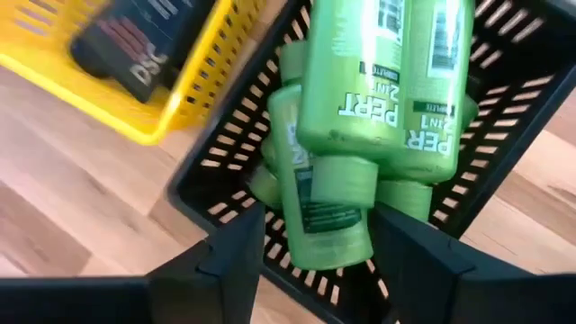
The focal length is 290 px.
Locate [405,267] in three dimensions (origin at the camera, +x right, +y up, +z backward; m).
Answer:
(0.030, -0.029, -0.078)

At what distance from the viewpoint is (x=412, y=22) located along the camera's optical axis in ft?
0.39

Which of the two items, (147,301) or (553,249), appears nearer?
(147,301)

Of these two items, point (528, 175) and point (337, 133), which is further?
point (528, 175)

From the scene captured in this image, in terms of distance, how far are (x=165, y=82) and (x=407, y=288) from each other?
0.16m

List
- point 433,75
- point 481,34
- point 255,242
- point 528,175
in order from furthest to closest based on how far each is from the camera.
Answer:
point 528,175
point 481,34
point 433,75
point 255,242

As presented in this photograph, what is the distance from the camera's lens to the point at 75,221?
198 millimetres

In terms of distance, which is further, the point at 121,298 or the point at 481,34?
the point at 481,34

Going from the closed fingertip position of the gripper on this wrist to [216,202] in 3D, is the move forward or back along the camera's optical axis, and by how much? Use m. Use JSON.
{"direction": "forward", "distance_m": 0.037}

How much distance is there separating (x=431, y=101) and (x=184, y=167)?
0.356 feet

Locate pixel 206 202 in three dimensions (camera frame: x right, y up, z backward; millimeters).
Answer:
(-43, -20, -142)

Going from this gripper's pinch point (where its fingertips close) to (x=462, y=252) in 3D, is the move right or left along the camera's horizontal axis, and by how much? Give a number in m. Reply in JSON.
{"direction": "right", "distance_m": 0.028}

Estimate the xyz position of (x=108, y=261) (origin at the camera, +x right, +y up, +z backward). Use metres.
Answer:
(-0.125, -0.067, -0.194)

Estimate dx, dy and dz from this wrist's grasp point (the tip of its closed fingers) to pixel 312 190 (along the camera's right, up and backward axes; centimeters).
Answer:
(-0.3, 0.8, -0.2)

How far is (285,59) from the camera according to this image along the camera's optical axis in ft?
0.42

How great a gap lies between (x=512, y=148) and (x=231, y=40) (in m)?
0.14

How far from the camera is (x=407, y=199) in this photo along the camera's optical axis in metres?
0.12

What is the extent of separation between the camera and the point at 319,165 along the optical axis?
0.358 feet

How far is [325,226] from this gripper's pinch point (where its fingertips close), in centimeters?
1.7

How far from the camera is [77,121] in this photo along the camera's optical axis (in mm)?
198

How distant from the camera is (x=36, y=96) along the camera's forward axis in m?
0.20

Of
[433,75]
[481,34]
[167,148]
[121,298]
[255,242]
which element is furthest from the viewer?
[167,148]

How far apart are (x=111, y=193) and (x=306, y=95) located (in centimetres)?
16.2

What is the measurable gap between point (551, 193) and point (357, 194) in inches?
4.98

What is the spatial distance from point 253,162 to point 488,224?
137 mm

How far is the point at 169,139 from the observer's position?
0.19 meters

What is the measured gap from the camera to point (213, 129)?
0.429 feet
